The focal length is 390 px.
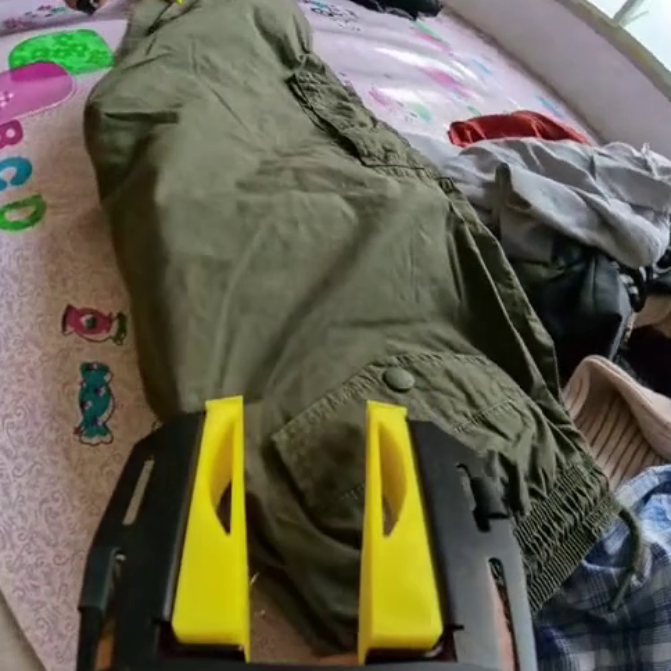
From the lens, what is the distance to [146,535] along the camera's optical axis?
64mm

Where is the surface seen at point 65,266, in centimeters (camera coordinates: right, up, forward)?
(-15.9, 4.7, 19.9)

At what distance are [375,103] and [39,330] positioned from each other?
53.1 centimetres

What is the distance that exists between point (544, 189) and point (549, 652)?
0.424 meters

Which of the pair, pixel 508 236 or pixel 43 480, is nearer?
pixel 43 480

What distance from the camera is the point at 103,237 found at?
8.66 inches

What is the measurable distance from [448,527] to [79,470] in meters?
0.175

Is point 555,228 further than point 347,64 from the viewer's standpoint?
No

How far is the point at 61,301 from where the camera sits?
0.189 metres

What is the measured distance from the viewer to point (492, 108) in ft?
2.672

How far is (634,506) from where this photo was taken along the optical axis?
0.738ft

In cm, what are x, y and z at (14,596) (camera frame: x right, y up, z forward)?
(-15.6, -12.2, 11.9)

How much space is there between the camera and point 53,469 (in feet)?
0.503

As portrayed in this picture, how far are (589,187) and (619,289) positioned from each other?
0.539ft

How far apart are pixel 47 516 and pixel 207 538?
146 mm

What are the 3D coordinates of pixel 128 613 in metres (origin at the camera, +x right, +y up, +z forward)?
(-0.035, -0.047, 0.049)

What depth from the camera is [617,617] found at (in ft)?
0.579

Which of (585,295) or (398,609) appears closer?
(398,609)

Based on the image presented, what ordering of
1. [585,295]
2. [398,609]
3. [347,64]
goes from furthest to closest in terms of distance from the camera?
[347,64], [585,295], [398,609]

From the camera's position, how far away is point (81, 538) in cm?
14.4

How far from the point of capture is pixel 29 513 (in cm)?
13.9

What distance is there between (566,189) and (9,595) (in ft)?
1.940

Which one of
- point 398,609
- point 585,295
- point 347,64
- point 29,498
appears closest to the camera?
point 398,609
